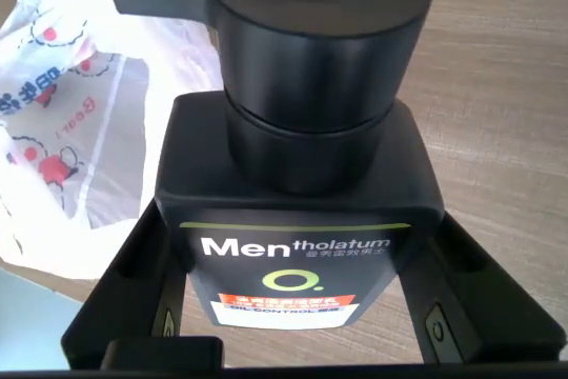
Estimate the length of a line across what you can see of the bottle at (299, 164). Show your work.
Real size ≈ 6.6 cm
Edges: (160, 164), (430, 164)
Size in pixels = 430 − 160 = 270 px
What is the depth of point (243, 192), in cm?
7.8
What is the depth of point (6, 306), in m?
1.304
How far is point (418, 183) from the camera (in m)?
0.081
